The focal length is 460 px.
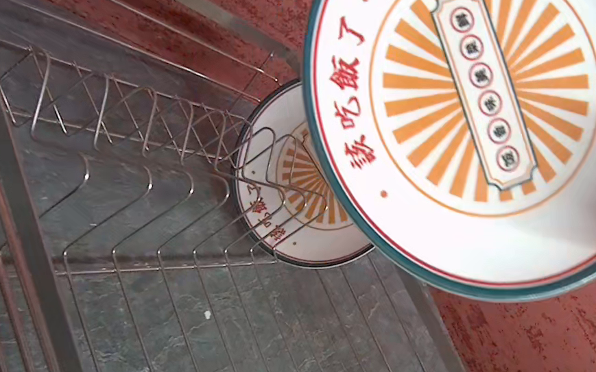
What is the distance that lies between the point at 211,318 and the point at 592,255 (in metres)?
0.291

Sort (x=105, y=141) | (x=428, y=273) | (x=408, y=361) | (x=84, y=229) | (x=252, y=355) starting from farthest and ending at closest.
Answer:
(x=408, y=361)
(x=105, y=141)
(x=252, y=355)
(x=84, y=229)
(x=428, y=273)

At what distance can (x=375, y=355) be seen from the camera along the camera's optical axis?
1.676ft

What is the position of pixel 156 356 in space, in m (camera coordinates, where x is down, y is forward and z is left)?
(0.109, 0.334, 0.091)

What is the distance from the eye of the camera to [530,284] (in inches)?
7.45

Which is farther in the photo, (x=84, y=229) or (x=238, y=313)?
(x=238, y=313)

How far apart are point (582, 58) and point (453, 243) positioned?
4.13 inches

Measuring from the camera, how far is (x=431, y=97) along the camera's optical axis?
0.217m

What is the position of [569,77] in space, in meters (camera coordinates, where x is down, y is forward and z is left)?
(-0.050, 0.205, -0.130)

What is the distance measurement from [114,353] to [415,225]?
21.5 centimetres

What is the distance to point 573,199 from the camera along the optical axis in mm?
197

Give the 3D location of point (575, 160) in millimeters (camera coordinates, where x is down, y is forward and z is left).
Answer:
(-13, 201, -133)

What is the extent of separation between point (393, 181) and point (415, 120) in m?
0.030

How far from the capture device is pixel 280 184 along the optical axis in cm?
46.8

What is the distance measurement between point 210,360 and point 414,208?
0.220 m

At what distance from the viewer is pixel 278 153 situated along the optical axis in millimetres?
477

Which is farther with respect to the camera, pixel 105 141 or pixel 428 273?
pixel 105 141

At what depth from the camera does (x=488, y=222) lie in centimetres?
20.7

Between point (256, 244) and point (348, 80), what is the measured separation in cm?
27.4

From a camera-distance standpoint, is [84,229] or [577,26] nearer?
[577,26]

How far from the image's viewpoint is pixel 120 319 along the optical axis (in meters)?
0.334

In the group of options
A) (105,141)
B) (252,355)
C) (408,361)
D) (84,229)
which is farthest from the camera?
(408,361)

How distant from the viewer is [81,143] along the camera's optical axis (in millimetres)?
406
